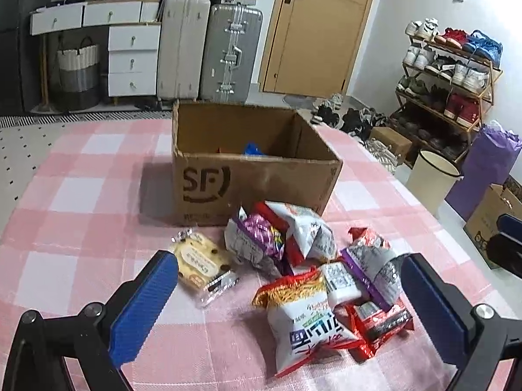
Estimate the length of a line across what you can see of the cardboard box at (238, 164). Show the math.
Actual span ≈ 22.4 cm
Edge pixels: (172, 164), (341, 164)
Span in pixels = 341 - 172 = 169 px
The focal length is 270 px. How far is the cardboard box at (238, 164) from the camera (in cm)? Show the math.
Distance from the camera = focal length · actual span / span in pixels = 270 · 22.4 / 169 = 35.8 cm
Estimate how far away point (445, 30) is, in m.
2.119
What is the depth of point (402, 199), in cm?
56.1
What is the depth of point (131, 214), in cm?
35.1
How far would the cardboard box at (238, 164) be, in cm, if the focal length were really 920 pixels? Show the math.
Distance from the camera = focal length · actual span / span in pixels = 920 · 22.4 / 169 = 121.9 cm
